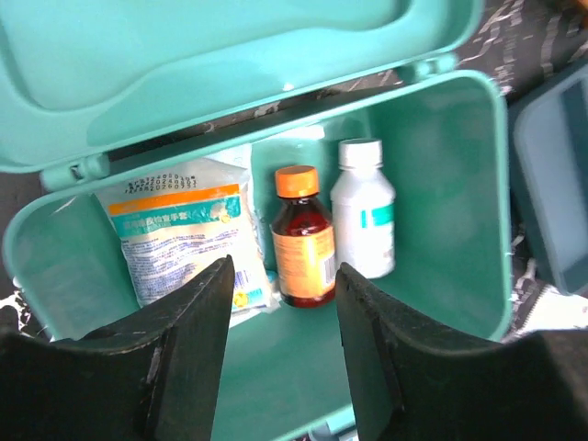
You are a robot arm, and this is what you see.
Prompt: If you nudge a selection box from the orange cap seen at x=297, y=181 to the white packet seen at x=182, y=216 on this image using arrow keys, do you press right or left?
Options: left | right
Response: left

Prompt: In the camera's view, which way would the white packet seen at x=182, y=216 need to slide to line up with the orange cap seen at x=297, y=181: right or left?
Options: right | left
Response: right

